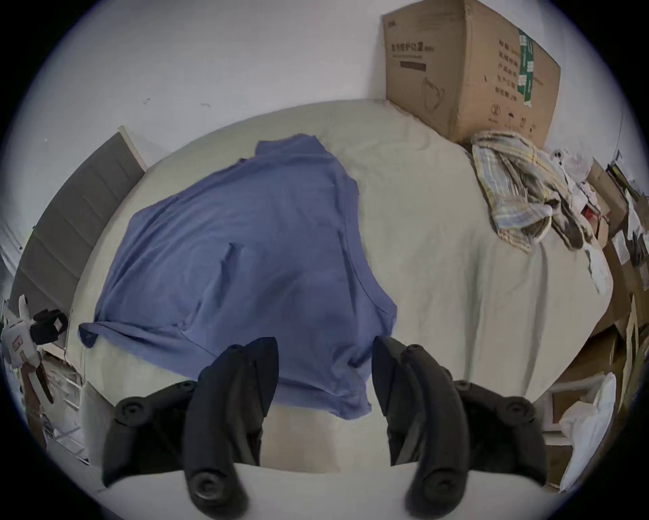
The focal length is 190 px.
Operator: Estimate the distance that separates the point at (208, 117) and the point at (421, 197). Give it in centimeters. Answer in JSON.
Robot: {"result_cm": 109.9}
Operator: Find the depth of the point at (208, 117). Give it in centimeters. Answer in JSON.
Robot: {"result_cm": 70.4}
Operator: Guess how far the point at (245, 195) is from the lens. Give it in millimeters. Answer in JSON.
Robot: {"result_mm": 332}
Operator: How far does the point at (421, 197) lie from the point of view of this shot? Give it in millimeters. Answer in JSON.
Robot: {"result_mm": 279}
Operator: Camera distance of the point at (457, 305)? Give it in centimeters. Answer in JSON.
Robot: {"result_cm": 17.9}
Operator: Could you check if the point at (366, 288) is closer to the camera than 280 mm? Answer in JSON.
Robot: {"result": true}
